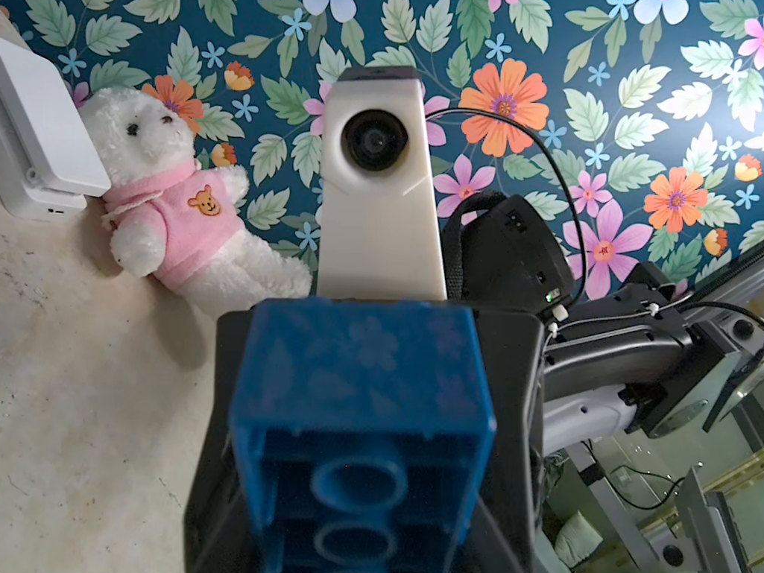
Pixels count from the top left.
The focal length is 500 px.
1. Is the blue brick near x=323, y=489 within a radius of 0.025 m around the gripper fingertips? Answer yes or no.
No.
